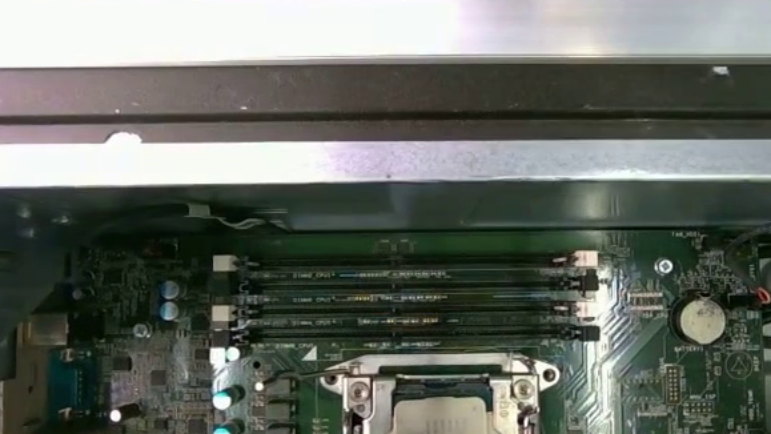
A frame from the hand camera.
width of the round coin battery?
23 mm
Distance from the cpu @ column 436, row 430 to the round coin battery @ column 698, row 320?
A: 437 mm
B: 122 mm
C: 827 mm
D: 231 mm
B
